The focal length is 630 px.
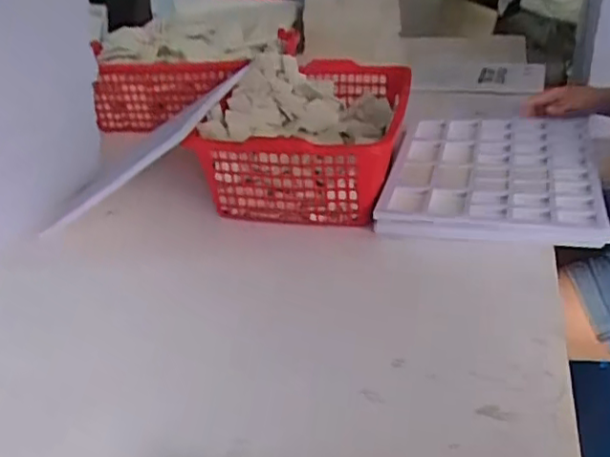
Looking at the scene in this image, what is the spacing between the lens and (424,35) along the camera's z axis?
220.7 centimetres

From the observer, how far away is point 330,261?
106.0 cm

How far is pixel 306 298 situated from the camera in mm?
1074

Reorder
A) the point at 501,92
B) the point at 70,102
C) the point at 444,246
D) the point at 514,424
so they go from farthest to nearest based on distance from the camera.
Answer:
the point at 501,92 > the point at 70,102 > the point at 444,246 > the point at 514,424

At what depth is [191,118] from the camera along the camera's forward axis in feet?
4.935

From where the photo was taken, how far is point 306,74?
132.1cm

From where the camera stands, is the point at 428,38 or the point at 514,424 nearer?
the point at 514,424

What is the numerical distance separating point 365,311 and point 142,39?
2.827 ft

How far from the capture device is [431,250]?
99.8 centimetres

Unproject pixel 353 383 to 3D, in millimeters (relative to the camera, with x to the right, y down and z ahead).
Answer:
(55, 178, 724)

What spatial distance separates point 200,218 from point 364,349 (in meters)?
0.365

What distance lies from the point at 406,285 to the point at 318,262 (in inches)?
6.02

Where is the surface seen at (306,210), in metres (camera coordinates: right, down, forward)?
(0.002, -0.029, 1.049)

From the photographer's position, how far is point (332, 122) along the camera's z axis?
1244 millimetres

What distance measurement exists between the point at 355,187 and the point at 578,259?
0.366 m

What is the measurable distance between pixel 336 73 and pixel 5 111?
0.627 meters

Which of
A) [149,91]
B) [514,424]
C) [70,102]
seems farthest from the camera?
[149,91]

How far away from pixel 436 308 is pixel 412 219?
0.152 meters

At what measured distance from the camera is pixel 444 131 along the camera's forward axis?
3.987ft

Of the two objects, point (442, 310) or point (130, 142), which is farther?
point (130, 142)

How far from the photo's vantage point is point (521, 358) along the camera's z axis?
0.753 m

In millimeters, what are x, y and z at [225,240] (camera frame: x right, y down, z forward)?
(-140, 21, 1110)

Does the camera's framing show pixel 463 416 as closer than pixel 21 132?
Yes
